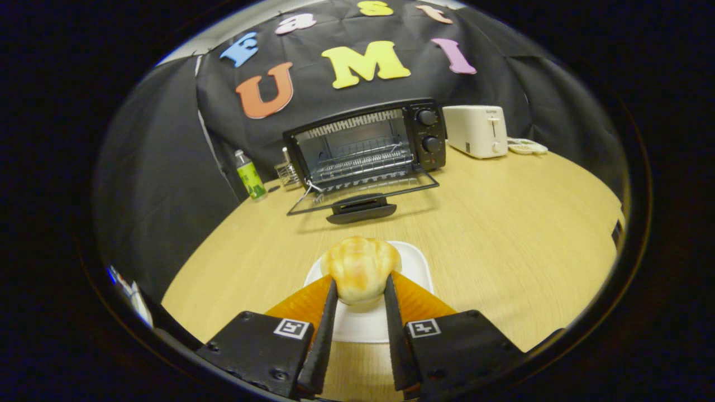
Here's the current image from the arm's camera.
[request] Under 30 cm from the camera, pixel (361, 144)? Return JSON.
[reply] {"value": false}
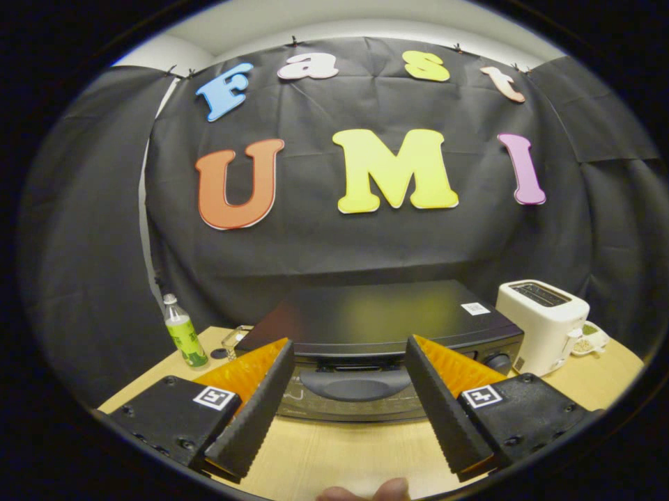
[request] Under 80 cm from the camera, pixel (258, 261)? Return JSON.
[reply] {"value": true}
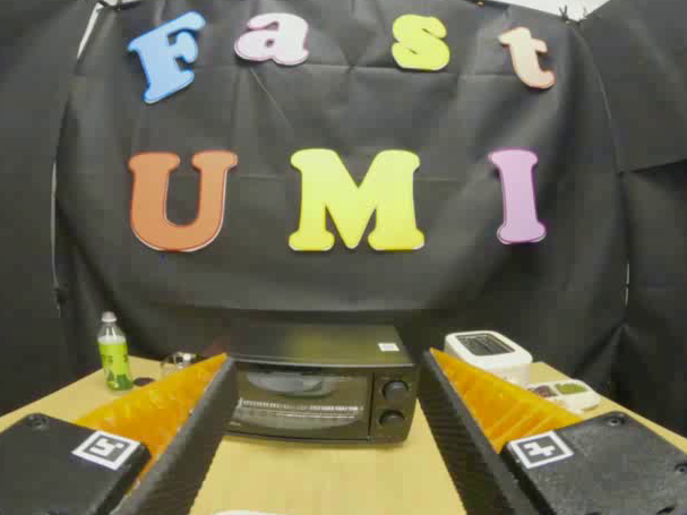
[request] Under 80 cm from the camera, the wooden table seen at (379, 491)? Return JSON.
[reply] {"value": true}
